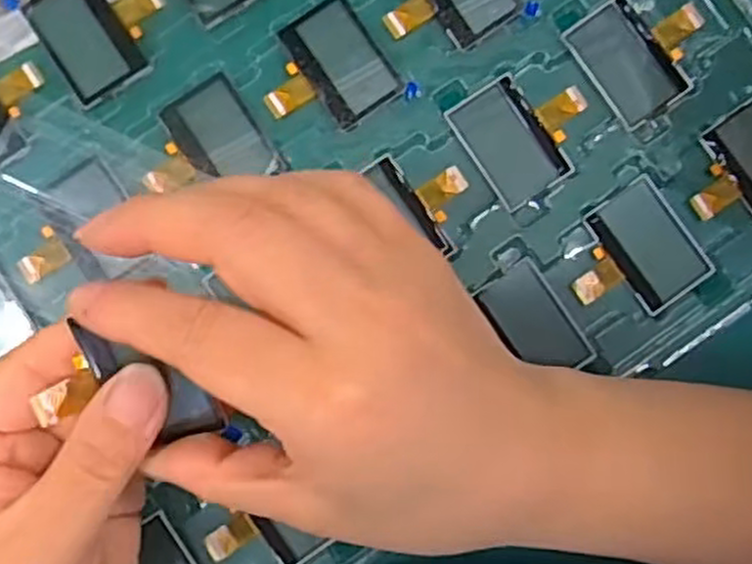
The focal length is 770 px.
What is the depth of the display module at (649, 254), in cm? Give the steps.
Endpoints: (612, 195), (683, 296)
Physical size ≈ 4.7 cm
Size in pixels = √((683 − 612)² + (296 − 195)²) = 123 px
Distance = focal length × physical size / size in pixels = 770 × 4.7 / 123 = 29.4 cm
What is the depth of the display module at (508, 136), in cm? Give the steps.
Endpoints: (474, 93), (544, 195)
Physical size ≈ 4.7 cm
Size in pixels = √((544 − 474)² + (195 − 93)²) = 124 px
Distance = focal length × physical size / size in pixels = 770 × 4.7 / 124 = 29.2 cm
